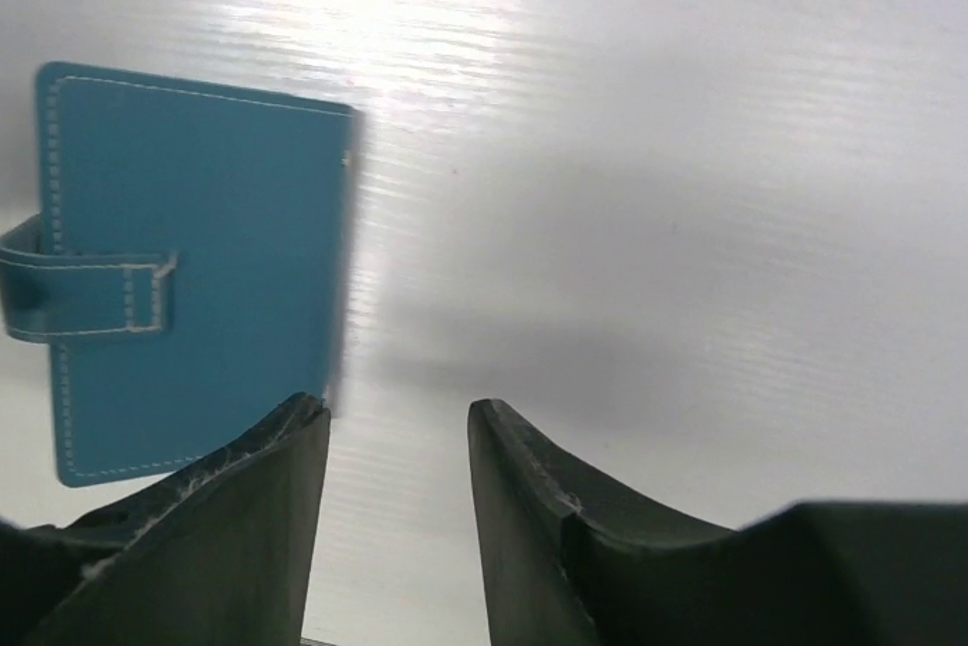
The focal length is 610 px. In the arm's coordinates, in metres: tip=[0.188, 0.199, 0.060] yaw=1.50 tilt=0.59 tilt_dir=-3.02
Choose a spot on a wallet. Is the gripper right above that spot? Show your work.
Wallet: at (172, 268)
Where the gripper would land: (419, 342)
Error right in the picture ~ -0.062 m
Error up in the picture ~ 0.032 m
Picture right, in the arm's axes = (cos(yaw), sin(yaw)) = (cos(1.50), sin(1.50)) = (0.071, 0.997)
Picture up, in the arm's axes = (-sin(yaw), cos(yaw)) = (-0.997, 0.071)
Move = error right * picture right + error up * picture up = -0.062 * (0.071, 0.997) + 0.032 * (-0.997, 0.071) = (-0.036, -0.060) m
Goal = tip + move = (0.188, 0.199) + (-0.036, -0.060) = (0.152, 0.139) m
Distance to move = sqrt((-0.036)**2 + (-0.060)**2) = 0.070 m
Lined up (within 0.02 m)? 0.070 >= 0.02, so no
